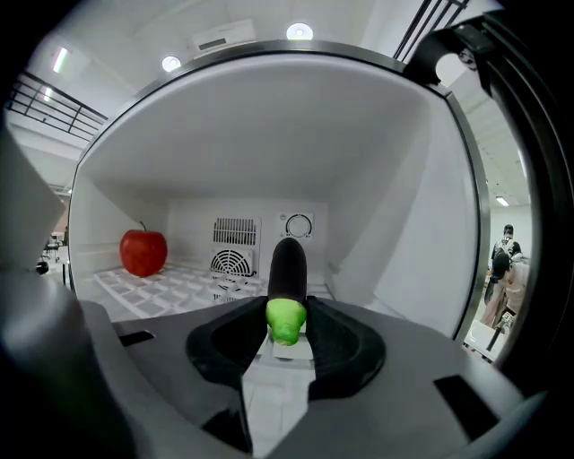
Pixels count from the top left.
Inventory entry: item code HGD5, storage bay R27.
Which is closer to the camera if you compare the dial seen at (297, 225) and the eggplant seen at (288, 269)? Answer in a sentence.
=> The eggplant is in front.
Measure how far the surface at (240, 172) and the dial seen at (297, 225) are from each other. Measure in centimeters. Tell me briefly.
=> Looks like 12.8 centimetres.
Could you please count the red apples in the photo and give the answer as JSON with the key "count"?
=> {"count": 1}
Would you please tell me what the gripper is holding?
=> The gripper is holding a dark eggplant with a bright green end.
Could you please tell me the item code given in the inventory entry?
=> The item code is HGD5.
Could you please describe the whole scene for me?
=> A gripper is reaching into the open, white interior of what looks like a small fridge, with a vent and a dial on its back wall. A red fruit rests on the left side, and a dark eggplant with a bright green end is in front of the opening. Behind it is a bright indoor space with ceiling lights and dark railings.
